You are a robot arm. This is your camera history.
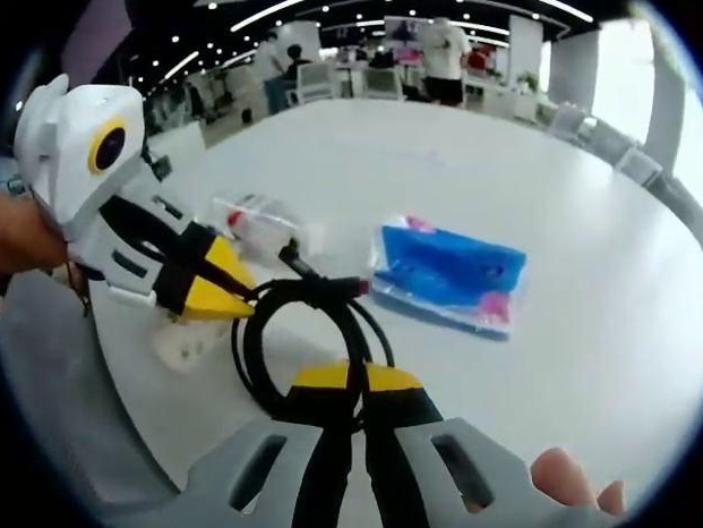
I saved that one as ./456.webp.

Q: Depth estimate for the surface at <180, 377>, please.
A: From the viewpoint of this photo, the surface at <180, 377> is 0.163 metres away.
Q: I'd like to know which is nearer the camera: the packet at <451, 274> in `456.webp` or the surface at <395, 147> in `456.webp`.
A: Out of the packet at <451, 274> in `456.webp` and the surface at <395, 147> in `456.webp`, closest to the camera is the packet at <451, 274> in `456.webp`.
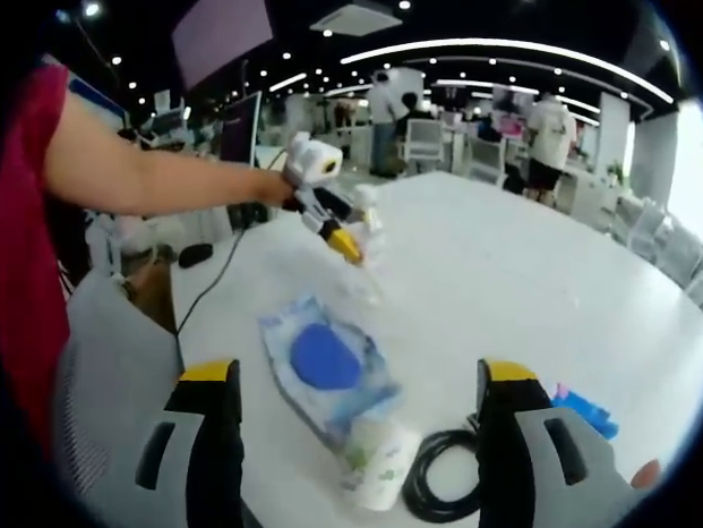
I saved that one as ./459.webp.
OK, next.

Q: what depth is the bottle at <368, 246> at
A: The z-distance from the camera to the bottle at <368, 246> is 0.333 metres.
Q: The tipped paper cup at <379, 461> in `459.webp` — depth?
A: The distance from the camera to the tipped paper cup at <379, 461> in `459.webp` is 0.143 metres.
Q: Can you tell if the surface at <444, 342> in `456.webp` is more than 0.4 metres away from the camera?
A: no
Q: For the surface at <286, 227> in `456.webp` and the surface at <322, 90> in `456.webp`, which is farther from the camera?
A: In terms of distance to the camera, between the surface at <286, 227> in `456.webp` and the surface at <322, 90> in `456.webp` the larger belongs to the surface at <322, 90> in `456.webp`.
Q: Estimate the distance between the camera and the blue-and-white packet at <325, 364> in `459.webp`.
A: The depth of the blue-and-white packet at <325, 364> in `459.webp` is 0.278 metres.
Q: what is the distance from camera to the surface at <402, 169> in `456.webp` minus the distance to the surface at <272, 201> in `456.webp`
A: Behind the surface at <272, 201> in `456.webp`, at a greater camera distance, sits the surface at <402, 169> in `456.webp`, by 0.127 metres.
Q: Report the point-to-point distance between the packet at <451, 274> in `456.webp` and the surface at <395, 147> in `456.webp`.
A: The real-world distance between the packet at <451, 274> in `456.webp` and the surface at <395, 147> in `456.webp` is approximately 0.345 metres.
